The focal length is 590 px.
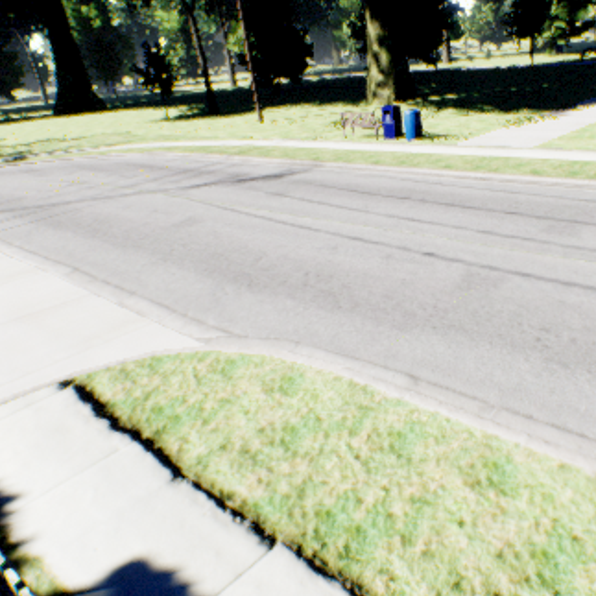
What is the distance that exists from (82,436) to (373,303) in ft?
13.2

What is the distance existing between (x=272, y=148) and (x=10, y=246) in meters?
11.0

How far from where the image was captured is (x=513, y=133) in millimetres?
19724

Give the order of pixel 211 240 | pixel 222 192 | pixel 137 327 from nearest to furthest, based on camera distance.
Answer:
pixel 137 327, pixel 211 240, pixel 222 192

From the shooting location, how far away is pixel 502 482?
4.67 metres

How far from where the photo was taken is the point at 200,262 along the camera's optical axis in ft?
37.6

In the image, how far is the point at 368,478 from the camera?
16.6 feet

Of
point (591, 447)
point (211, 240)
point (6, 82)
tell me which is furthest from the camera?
point (6, 82)

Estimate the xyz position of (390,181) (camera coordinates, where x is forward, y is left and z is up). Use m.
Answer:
(15.56, -2.52, 3.15)

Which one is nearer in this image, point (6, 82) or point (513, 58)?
point (513, 58)

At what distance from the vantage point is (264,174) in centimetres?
1889

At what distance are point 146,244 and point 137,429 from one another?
7340mm

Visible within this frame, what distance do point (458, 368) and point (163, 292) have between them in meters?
5.55

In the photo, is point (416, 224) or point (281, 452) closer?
point (281, 452)

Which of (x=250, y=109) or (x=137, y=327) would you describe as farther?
(x=250, y=109)

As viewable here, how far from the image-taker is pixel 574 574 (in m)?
3.78

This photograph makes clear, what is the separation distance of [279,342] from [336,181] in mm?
9498

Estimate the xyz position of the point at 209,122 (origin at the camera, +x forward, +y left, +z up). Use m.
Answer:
(36.50, 5.13, 10.66)

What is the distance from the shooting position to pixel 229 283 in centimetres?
1022

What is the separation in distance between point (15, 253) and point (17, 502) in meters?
9.42

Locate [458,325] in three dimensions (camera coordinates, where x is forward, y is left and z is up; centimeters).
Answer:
(747, -210, -35)

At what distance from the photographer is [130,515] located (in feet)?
17.4

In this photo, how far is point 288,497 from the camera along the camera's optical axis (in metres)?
5.07
